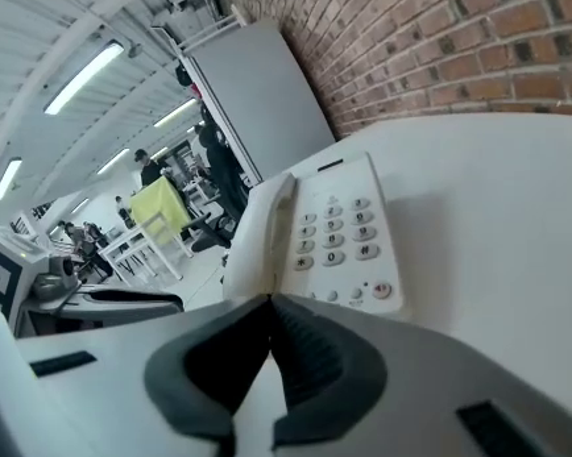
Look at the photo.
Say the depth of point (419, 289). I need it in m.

0.150 m

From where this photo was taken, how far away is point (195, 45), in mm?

1045 mm

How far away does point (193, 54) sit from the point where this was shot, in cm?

72.5 cm

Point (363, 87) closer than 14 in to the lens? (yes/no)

No

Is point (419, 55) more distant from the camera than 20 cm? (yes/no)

Yes

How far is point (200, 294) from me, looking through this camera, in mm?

1662 mm

